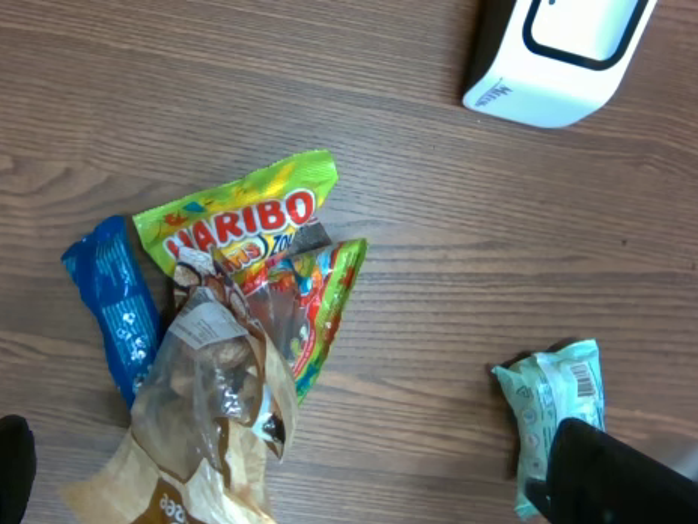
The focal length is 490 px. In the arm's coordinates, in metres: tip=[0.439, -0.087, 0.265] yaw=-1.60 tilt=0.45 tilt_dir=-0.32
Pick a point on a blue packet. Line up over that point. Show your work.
Blue packet: at (100, 264)
Spot straight below the gripper: (237, 319)
Error right in the picture: about -0.084 m
Error up in the picture: about 0.032 m
Picture right, in the arm's axes = (cos(yaw), sin(yaw)) = (cos(-1.60), sin(-1.60)) = (-0.029, -1.000)
Picture up, in the arm's axes = (-sin(yaw), cos(yaw)) = (1.000, -0.029)
Move = error right * picture right + error up * picture up = -0.084 * (-0.029, -1.000) + 0.032 * (1.000, -0.029) = (0.034, 0.083) m
Goal = tip + move = (0.439, -0.087) + (0.034, 0.083) = (0.473, -0.004) m
Distance to move = sqrt(0.034^2 + 0.083^2) = 0.090 m
Lined up already (within 0.02 m)? 0.090 >= 0.02, so no
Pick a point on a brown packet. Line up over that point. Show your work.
Brown packet: at (178, 490)
Spot straight below the gripper: (237, 319)
Error right in the picture: about -0.032 m
Error up in the picture: about -0.093 m
Picture right, in the arm's axes = (cos(yaw), sin(yaw)) = (cos(-1.60), sin(-1.60)) = (-0.029, -1.000)
Picture up, in the arm's axes = (-sin(yaw), cos(yaw)) = (1.000, -0.029)
Move = error right * picture right + error up * picture up = -0.032 * (-0.029, -1.000) + (-0.093) * (1.000, -0.029) = (-0.092, 0.035) m
Goal = tip + move = (0.439, -0.087) + (-0.092, 0.035) = (0.347, -0.052) m
Distance to move = sqrt((-0.092)^2 + 0.035^2) = 0.098 m
Lined up already (within 0.02 m)? 0.098 >= 0.02, so no
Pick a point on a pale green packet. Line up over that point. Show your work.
Pale green packet: at (551, 384)
Spot straight below the gripper: (237, 319)
Error right in the picture: about 0.233 m
Error up in the picture: about -0.055 m
Picture right, in the arm's axes = (cos(yaw), sin(yaw)) = (cos(-1.60), sin(-1.60)) = (-0.029, -1.000)
Picture up, in the arm's axes = (-sin(yaw), cos(yaw)) = (1.000, -0.029)
Move = error right * picture right + error up * picture up = 0.233 * (-0.029, -1.000) + (-0.055) * (1.000, -0.029) = (-0.062, -0.231) m
Goal = tip + move = (0.439, -0.087) + (-0.062, -0.231) = (0.377, -0.318) m
Distance to move = sqrt((-0.062)^2 + (-0.231)^2) = 0.239 m
Lined up already (within 0.02 m)? 0.239 >= 0.02, so no
